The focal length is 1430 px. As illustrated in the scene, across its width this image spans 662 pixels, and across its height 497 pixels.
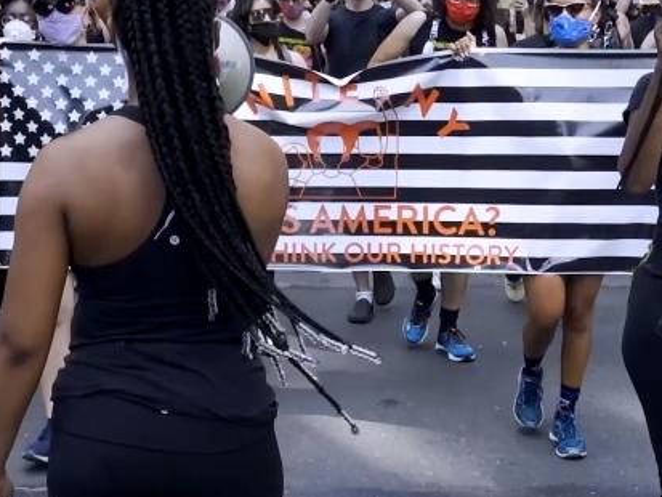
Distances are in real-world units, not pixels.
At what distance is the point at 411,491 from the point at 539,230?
1709mm

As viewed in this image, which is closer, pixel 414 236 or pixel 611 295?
pixel 414 236

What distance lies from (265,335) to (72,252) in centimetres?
46

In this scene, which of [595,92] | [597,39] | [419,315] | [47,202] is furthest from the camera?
[597,39]

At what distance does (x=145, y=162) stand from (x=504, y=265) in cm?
428

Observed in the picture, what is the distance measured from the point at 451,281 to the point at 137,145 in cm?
508

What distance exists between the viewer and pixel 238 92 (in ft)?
10.3

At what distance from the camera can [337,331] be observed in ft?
26.4

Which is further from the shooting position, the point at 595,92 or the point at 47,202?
the point at 595,92

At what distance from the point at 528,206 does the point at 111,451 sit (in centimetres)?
446

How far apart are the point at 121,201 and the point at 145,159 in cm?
10

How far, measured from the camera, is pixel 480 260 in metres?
6.77

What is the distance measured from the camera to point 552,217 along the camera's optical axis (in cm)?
669

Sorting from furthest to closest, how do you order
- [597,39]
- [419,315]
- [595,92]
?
[597,39], [419,315], [595,92]

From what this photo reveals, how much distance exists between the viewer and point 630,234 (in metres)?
6.67

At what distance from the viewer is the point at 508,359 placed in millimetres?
7533

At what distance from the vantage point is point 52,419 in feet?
8.69

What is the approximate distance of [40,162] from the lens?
2539 millimetres

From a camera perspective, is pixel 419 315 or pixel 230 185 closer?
pixel 230 185

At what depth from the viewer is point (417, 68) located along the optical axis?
6784mm

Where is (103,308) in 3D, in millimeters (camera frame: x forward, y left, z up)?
(2549, 401, -106)

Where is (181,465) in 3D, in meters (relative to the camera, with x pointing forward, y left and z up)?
(2.50, 0.26, -0.37)

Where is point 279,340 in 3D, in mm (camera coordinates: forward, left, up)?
(2824, 100, -181)
